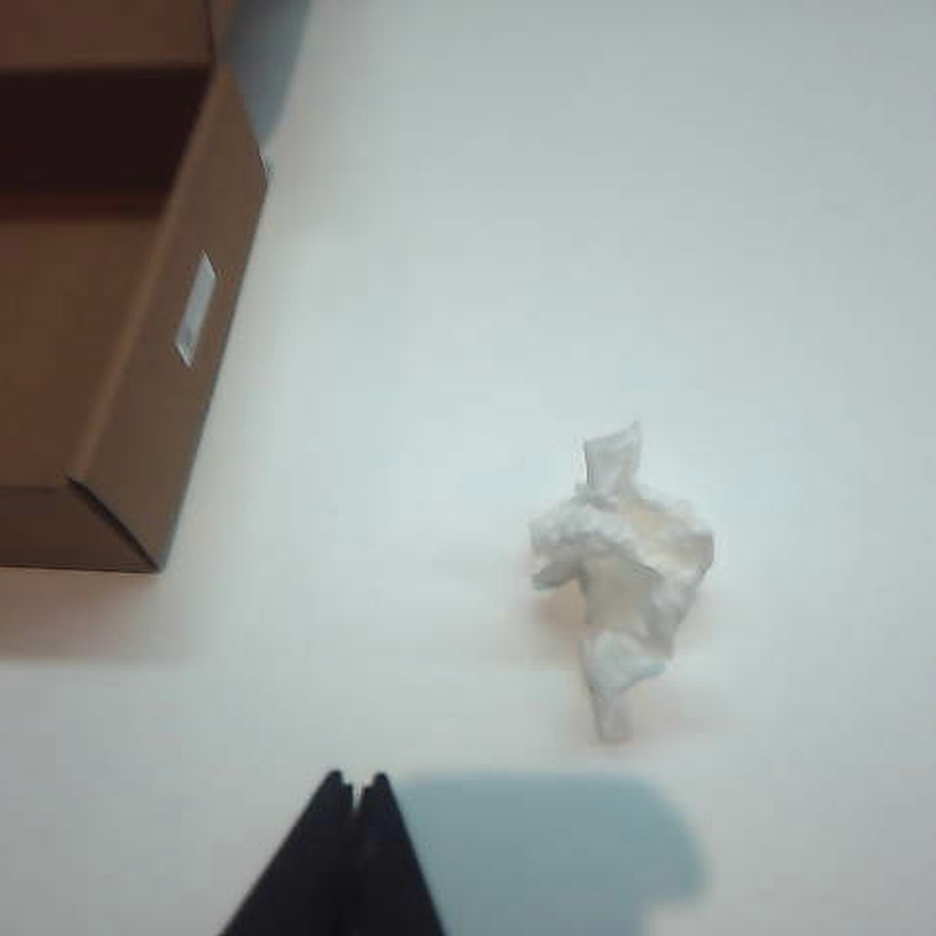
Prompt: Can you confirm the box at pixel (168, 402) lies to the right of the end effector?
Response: no

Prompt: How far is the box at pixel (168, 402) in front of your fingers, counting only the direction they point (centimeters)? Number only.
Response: 19.6

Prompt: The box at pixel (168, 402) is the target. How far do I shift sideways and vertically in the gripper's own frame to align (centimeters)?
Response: left 8.5, down 5.4

